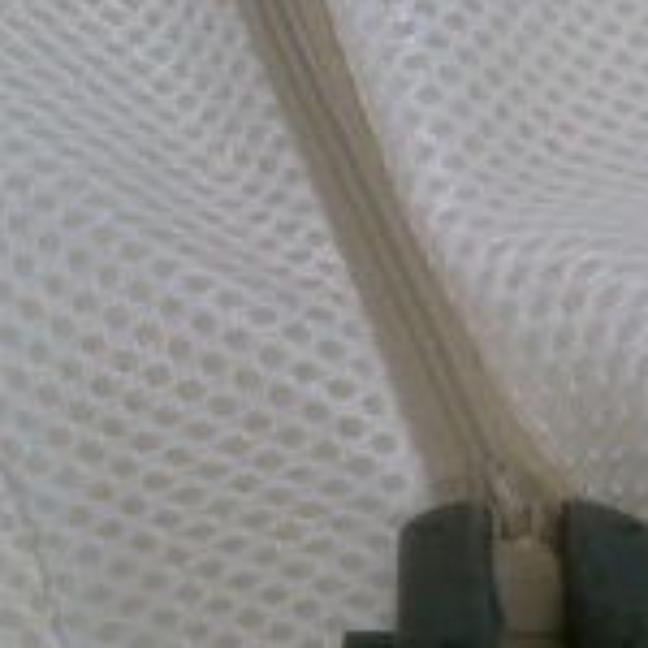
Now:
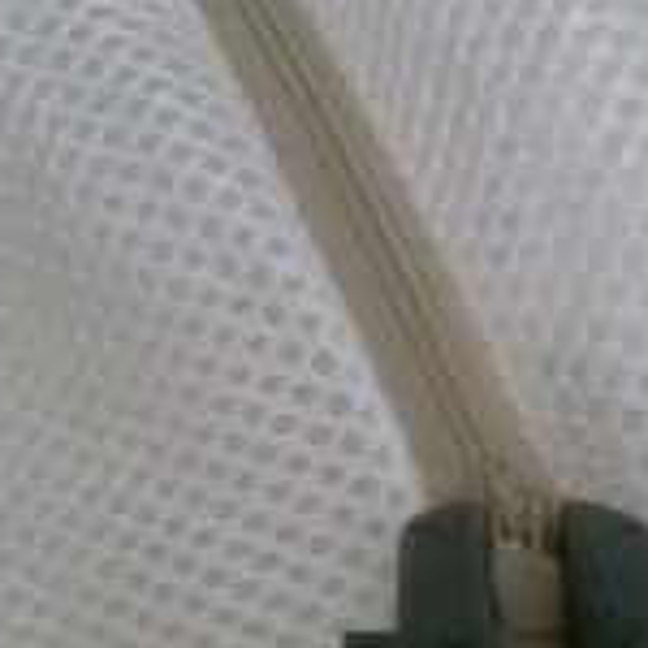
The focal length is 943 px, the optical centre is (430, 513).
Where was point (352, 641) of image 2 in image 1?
on the gripper
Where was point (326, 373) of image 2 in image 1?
moved
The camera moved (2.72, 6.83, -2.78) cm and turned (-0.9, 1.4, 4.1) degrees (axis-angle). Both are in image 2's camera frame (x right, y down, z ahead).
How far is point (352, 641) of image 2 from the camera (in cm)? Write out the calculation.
In image 1: it moves with the camera, so can't triangulate
Depth by eye ~ 8.5 cm
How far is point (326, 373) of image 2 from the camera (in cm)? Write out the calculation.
In image 1: it moved, so can't triangulate
Depth by eye ~ 9.6 cm
